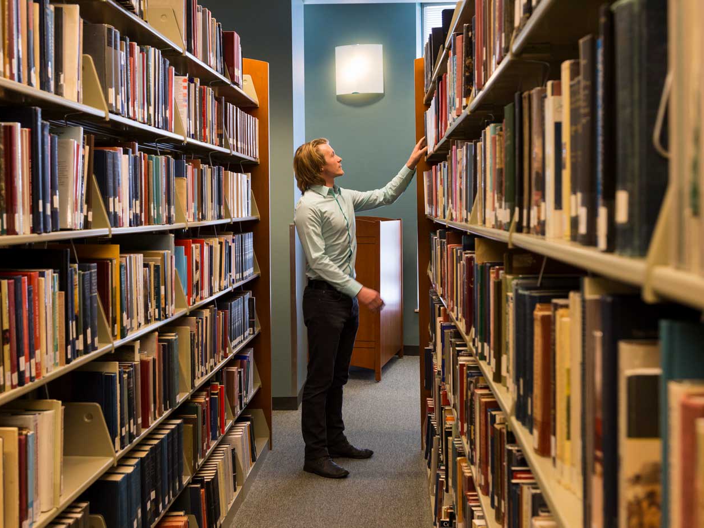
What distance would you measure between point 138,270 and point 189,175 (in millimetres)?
661

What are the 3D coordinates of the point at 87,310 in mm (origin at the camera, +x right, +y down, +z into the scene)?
(-697, 122, 1869)

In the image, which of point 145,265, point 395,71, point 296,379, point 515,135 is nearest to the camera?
point 515,135

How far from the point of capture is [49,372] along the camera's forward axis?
1.65m

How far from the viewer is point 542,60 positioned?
1353mm

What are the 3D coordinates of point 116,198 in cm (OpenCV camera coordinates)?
(-69, -19, 207)

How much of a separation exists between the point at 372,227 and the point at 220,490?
2.87 meters

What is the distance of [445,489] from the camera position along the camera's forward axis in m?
2.74

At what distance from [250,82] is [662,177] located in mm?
3540

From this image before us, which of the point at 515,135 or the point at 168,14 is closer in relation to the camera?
the point at 515,135

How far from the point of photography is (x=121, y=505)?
201cm

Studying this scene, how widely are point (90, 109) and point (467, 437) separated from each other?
142 centimetres

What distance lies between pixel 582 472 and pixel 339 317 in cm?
263

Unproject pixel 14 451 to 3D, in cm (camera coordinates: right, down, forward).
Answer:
(-70, 39, 147)

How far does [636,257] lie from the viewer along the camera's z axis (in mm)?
669

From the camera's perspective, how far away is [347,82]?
628cm

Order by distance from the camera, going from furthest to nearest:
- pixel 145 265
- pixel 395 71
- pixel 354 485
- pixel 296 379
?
pixel 395 71 → pixel 296 379 → pixel 354 485 → pixel 145 265

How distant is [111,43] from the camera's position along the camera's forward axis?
2.01 m

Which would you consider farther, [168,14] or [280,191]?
[280,191]

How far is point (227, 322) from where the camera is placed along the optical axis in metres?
3.36

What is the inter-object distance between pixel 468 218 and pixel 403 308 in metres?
4.47

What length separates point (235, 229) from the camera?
410 centimetres

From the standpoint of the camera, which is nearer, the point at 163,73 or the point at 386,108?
the point at 163,73
